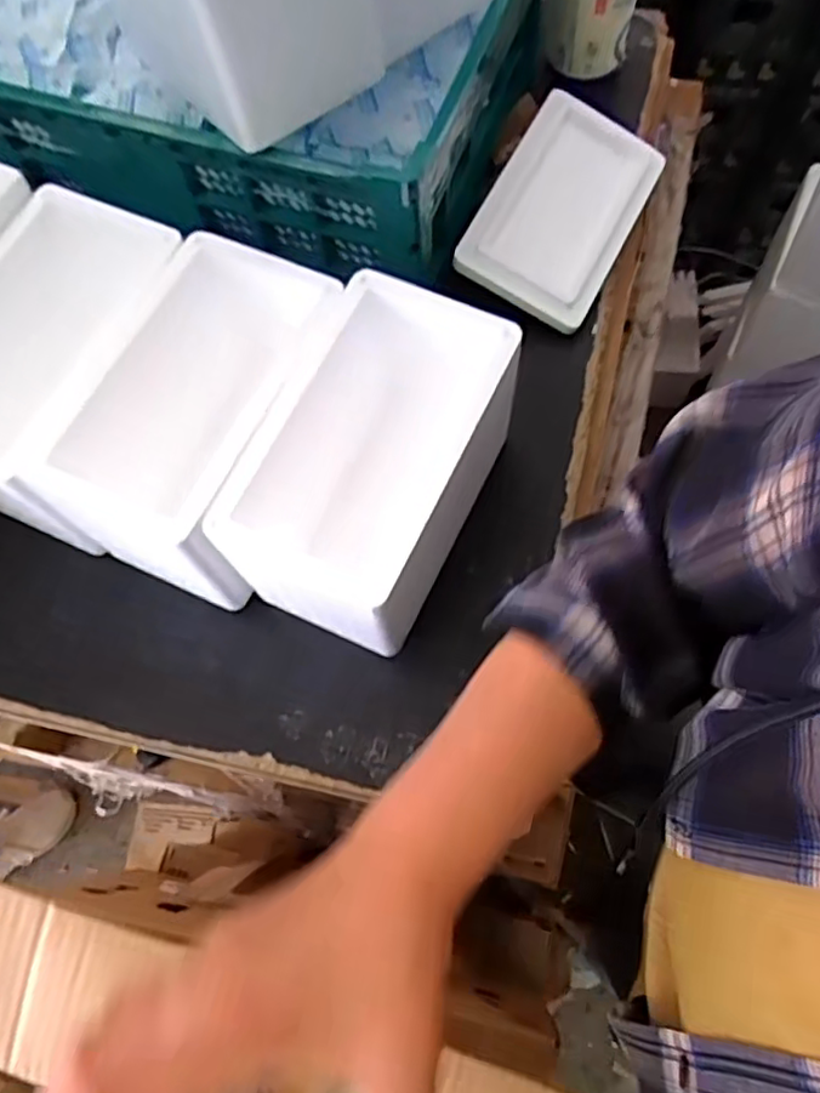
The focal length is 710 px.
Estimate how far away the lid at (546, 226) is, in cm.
75.5
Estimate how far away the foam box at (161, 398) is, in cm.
62.1
